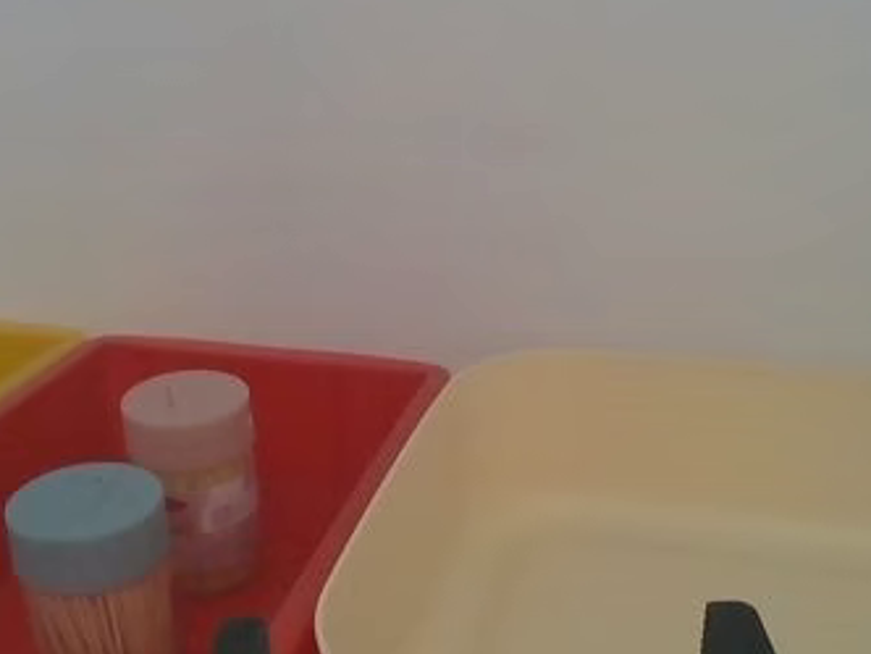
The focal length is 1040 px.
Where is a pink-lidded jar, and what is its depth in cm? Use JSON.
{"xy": [190, 432], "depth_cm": 38.5}
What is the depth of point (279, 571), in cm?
43.5
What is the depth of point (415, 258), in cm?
51.0
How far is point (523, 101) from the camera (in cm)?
45.9
